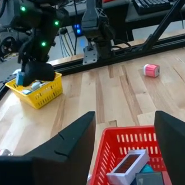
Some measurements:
The distance separating the red tray near column 125, row 135 from the fingertips is 0.178 meters.
The distance separating the white-and-dark flat block near column 126, row 166 from the fingertips is 0.167 meters.
